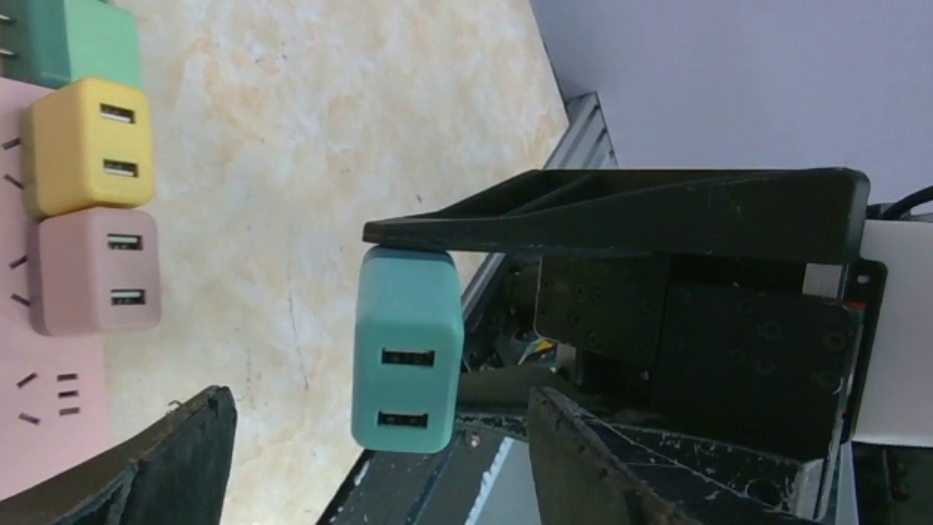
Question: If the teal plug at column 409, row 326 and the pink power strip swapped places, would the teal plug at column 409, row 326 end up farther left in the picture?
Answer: Yes

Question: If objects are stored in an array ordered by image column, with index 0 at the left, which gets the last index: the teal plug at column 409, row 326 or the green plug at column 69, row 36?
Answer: The teal plug

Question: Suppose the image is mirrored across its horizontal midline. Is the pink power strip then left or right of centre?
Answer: Left

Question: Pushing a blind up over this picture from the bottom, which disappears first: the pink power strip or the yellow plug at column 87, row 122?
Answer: The pink power strip

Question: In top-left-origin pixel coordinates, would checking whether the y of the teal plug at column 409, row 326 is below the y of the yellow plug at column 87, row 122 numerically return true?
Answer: No

